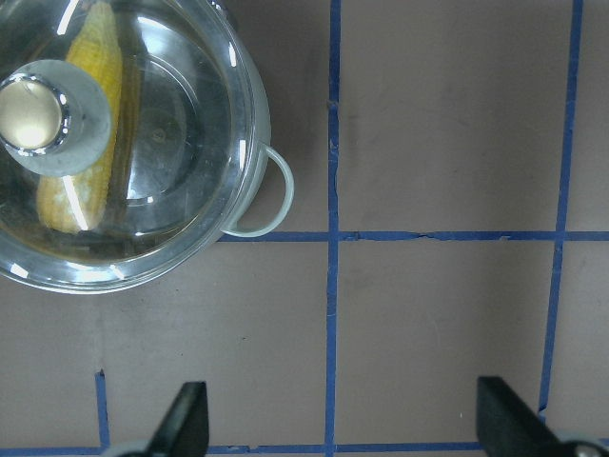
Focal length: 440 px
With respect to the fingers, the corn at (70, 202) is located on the left.
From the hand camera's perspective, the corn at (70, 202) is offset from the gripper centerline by 5.8 centimeters up.
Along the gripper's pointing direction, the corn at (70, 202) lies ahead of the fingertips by 17.3 centimeters.
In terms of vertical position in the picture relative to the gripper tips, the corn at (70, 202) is further up.
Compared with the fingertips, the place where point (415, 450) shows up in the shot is lower.
